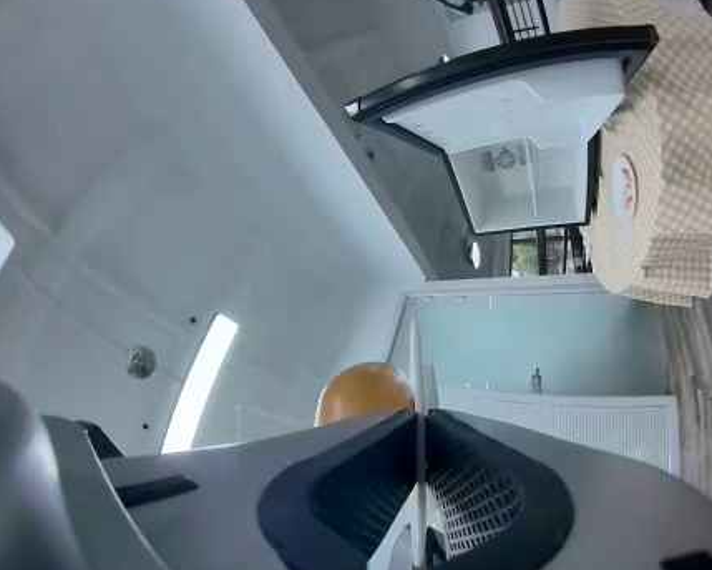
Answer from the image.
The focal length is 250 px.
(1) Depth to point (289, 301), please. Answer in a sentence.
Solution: In this image, the depth of point (289, 301) is roughly 301.9 cm.
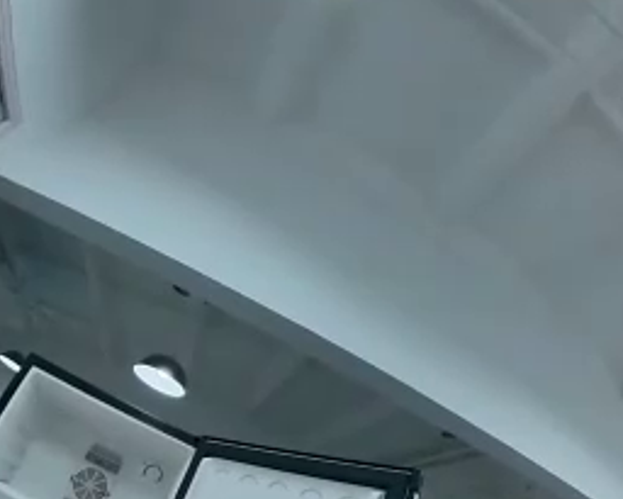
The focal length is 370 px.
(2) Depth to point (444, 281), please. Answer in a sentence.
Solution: In this image, the depth of point (444, 281) is roughly 259.6 cm.
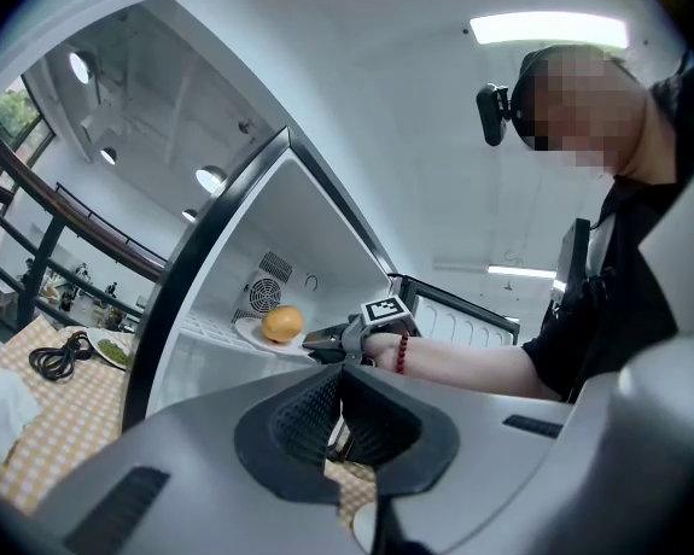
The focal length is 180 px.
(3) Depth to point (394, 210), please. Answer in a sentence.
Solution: In this image, the depth of point (394, 210) is roughly 236.3 cm.
